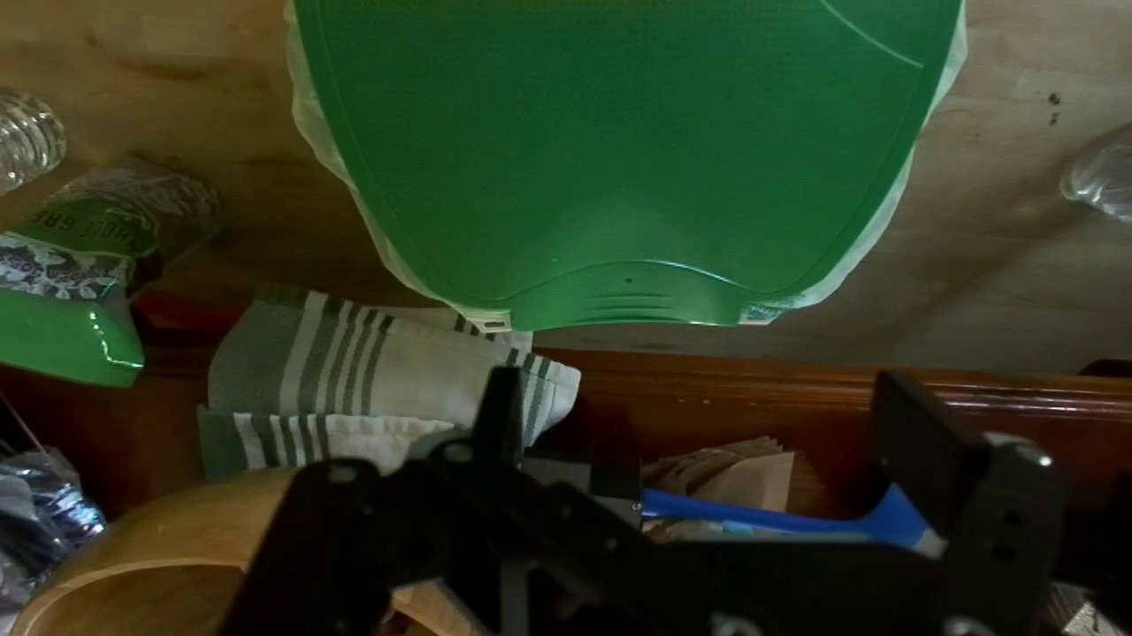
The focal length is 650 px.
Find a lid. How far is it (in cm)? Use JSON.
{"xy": [623, 160], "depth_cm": 28.4}
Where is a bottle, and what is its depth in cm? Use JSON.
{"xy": [33, 135], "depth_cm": 46.2}
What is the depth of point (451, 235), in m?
0.297
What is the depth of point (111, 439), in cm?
43.9
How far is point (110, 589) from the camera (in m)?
0.401
